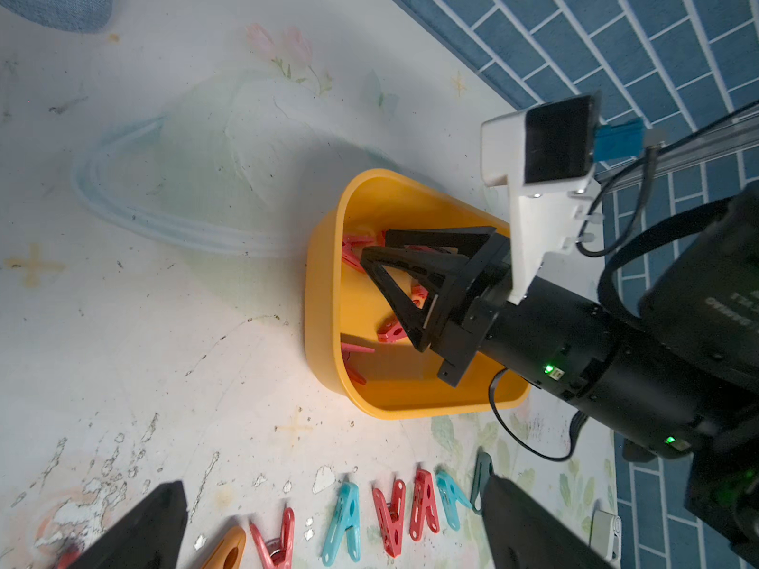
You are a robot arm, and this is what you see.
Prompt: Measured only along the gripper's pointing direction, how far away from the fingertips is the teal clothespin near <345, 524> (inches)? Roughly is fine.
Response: 3 inches

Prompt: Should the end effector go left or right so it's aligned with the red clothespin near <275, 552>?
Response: left

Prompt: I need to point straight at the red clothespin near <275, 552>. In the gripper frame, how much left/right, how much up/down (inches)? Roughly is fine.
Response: left 2 inches and down 6 inches

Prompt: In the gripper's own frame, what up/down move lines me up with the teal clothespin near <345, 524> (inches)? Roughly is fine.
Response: down 7 inches

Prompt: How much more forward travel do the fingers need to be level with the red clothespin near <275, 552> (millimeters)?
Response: 64 millimeters

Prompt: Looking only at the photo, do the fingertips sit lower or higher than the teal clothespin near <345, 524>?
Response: higher

